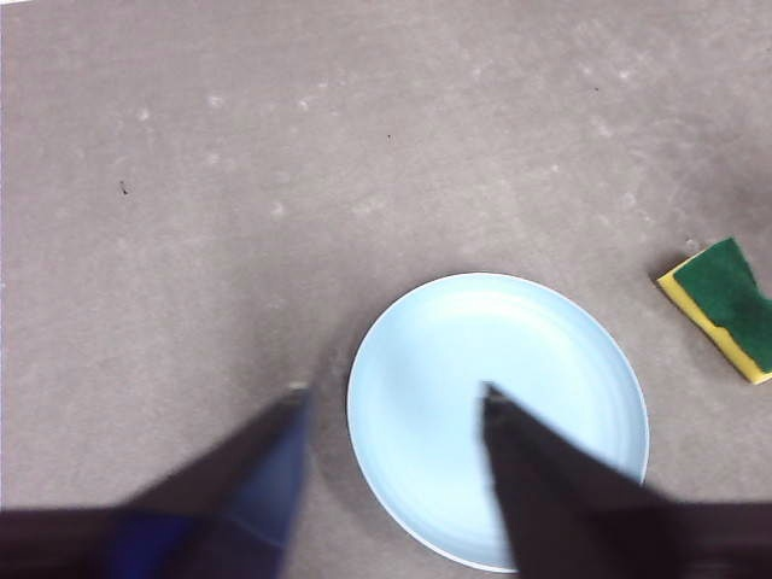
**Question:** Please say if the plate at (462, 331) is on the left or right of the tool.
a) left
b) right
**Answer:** b

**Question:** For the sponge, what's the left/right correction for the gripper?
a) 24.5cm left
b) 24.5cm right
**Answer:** b

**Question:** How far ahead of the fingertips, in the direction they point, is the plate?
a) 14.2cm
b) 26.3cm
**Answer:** b

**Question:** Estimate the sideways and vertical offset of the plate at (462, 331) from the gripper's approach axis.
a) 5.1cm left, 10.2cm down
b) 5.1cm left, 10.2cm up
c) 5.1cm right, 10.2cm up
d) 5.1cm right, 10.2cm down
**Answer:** d

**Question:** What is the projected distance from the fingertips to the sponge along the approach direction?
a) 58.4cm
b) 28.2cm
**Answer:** b

